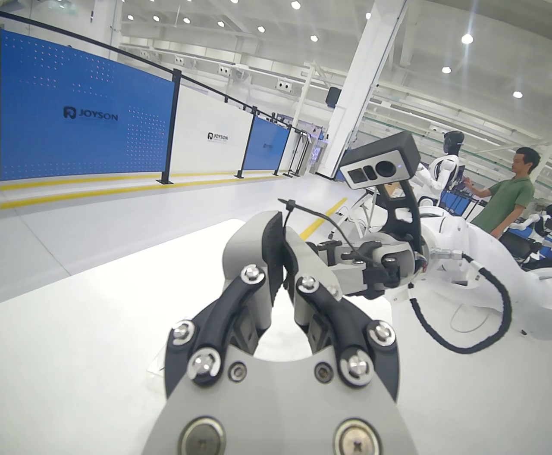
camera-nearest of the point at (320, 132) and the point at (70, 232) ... point at (70, 232)
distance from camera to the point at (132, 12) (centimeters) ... 438
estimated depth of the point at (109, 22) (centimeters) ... 367
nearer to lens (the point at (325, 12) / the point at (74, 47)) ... point at (74, 47)
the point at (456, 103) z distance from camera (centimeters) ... 461
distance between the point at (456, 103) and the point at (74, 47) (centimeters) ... 680
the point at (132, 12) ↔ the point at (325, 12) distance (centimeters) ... 454
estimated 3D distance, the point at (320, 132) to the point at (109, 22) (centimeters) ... 505
